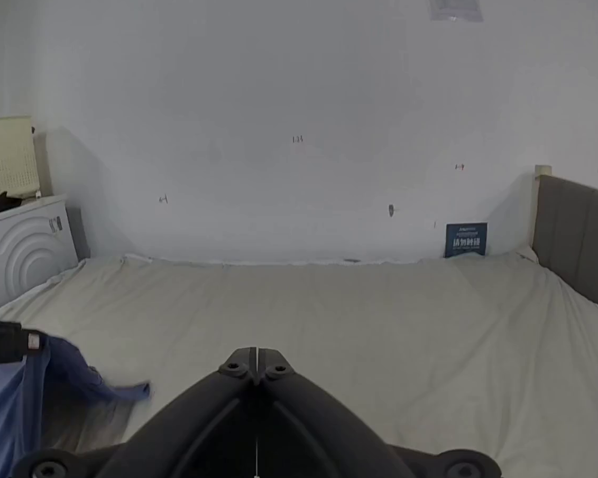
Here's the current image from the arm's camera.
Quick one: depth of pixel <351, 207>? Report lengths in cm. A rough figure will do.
Around 114 centimeters.
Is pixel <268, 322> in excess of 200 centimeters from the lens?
No.
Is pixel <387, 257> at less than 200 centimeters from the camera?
Yes.
